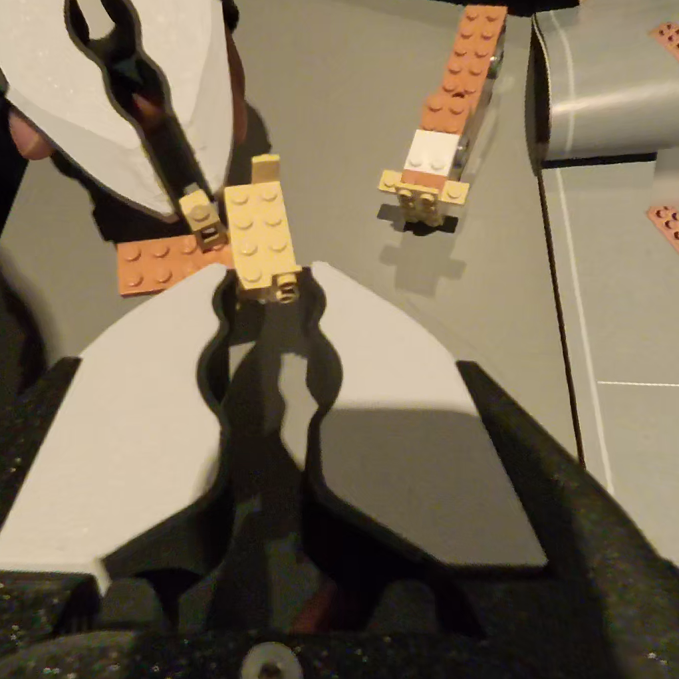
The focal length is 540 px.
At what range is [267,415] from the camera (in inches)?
7.75

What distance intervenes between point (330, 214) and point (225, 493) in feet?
0.581

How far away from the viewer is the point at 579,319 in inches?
7.65

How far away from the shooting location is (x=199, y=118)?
13.7cm

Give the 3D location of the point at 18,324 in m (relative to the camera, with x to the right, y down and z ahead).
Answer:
(-0.149, -0.008, 0.229)

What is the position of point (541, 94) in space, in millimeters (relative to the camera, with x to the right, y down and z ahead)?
(87, -110, 246)

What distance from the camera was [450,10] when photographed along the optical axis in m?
0.280

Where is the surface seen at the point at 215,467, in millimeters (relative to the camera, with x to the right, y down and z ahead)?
(-18, 18, 74)

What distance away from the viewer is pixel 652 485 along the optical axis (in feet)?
0.560

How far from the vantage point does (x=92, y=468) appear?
0.234 feet

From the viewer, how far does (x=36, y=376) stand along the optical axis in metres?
0.216

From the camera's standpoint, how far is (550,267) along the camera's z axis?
209 mm

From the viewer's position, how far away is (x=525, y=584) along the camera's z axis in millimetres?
67
